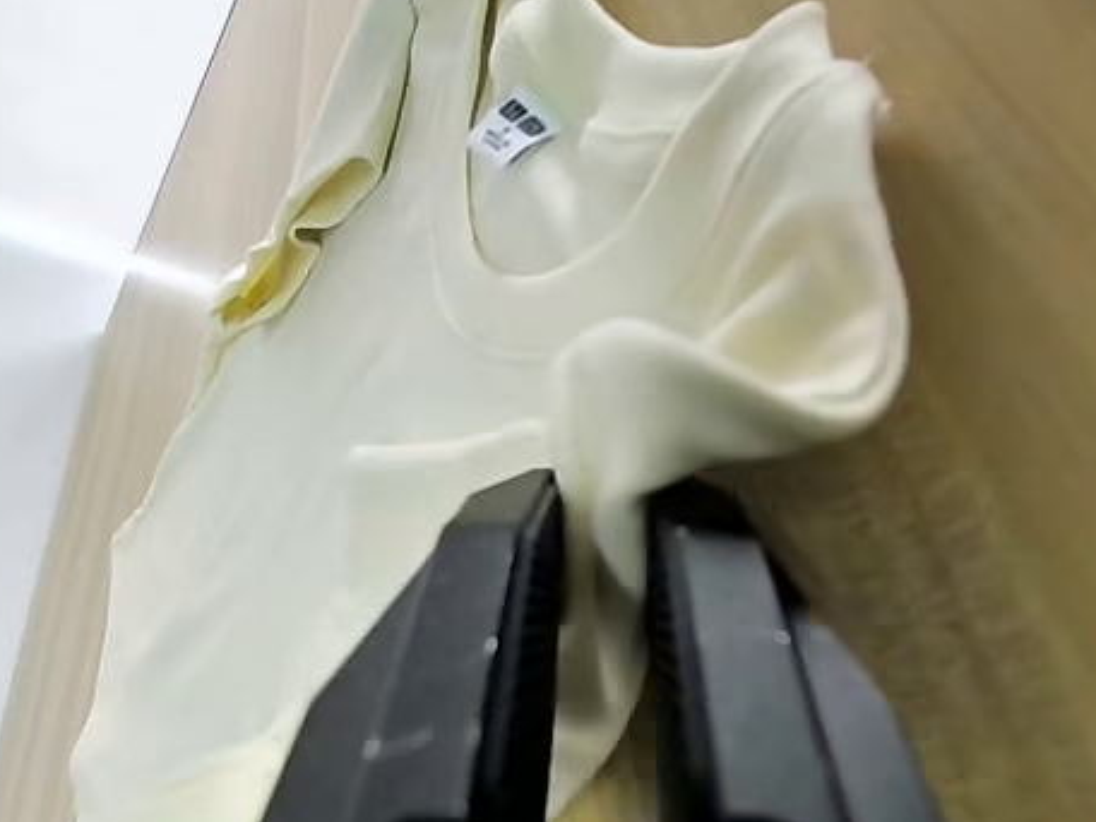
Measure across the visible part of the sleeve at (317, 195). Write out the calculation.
Physical size ~ 14.2 cm
Opposite edges: (256, 321), (412, 3)
Size in pixels = sqrt((412 - 256)**2 + (321 - 3)**2) = 354 px
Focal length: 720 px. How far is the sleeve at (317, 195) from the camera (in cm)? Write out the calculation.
Distance = focal length * physical size / size in pixels = 720 * 14.2 / 354 = 28.9 cm
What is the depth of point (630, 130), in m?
0.138
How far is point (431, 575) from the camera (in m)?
0.071
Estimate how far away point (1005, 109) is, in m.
0.098
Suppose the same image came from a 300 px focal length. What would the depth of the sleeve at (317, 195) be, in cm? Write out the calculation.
Distance = focal length * physical size / size in pixels = 300 * 14.2 / 354 = 12.0 cm
